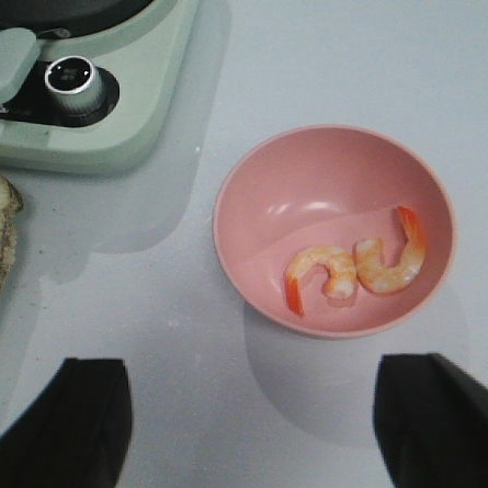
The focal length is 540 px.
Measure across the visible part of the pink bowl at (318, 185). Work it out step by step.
Physical size ~ 13.4 cm
Opposite edges: (214, 231), (454, 231)
Apparent size = 454 - 214 = 240 px
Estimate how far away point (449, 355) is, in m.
0.33
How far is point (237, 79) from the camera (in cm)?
43.0
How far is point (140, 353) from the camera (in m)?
0.34
